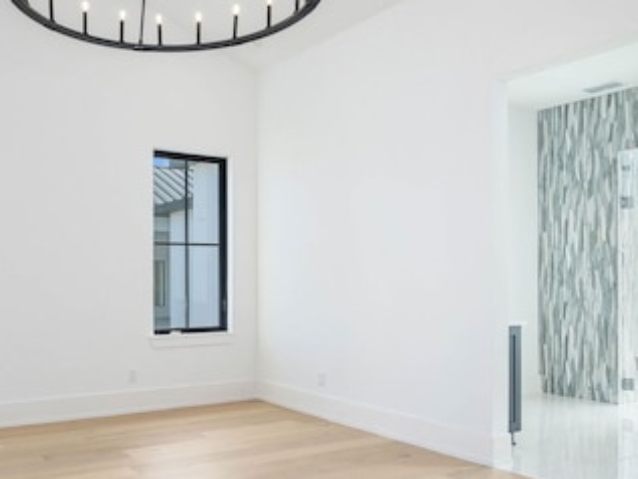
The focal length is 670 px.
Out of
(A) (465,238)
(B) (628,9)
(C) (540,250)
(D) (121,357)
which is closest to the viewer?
(B) (628,9)

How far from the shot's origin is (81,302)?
5.04 m

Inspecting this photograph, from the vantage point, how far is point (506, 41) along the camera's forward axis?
14.1ft

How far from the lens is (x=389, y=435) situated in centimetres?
481

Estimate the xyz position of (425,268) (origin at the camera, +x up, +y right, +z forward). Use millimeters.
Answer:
(-204, 676, 4679)

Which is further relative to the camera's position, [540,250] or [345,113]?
[540,250]

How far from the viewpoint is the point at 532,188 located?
7192mm

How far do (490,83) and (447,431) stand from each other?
2.17 meters

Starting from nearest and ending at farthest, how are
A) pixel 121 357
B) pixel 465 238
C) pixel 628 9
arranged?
pixel 628 9 < pixel 465 238 < pixel 121 357

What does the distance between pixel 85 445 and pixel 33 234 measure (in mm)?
1665

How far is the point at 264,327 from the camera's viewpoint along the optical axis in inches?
239

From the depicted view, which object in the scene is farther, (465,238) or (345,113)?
(345,113)

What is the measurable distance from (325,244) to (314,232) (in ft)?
0.53

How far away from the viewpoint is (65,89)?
5056mm

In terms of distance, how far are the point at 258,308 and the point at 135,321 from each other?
124 centimetres

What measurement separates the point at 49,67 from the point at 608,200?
5.06 m

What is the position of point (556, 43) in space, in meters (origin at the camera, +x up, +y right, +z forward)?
(1.06, 1.25, 4.05)

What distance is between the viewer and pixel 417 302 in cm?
472

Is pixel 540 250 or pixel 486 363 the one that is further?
pixel 540 250

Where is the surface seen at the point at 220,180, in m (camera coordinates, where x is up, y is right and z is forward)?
(0.54, -0.92, 6.13)

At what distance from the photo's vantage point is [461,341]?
4438 mm

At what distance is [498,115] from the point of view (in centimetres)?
437

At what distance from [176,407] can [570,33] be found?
3.87m
